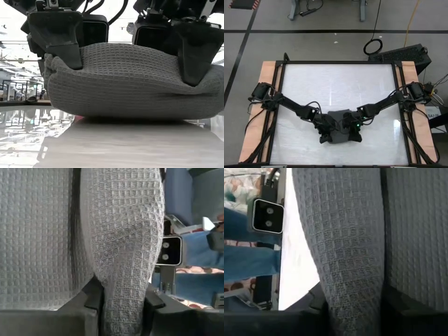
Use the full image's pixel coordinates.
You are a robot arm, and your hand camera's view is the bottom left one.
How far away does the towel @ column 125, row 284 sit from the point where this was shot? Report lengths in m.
It's about 0.070 metres away.
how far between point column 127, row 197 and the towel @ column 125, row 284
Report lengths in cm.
I get 4.7 centimetres.
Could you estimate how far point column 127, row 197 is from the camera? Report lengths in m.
Depth: 0.083 metres.
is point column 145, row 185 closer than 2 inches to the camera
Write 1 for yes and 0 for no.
0
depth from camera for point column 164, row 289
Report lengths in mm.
Roughly 220 millimetres.
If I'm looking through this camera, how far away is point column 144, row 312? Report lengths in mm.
The depth is 68 millimetres.
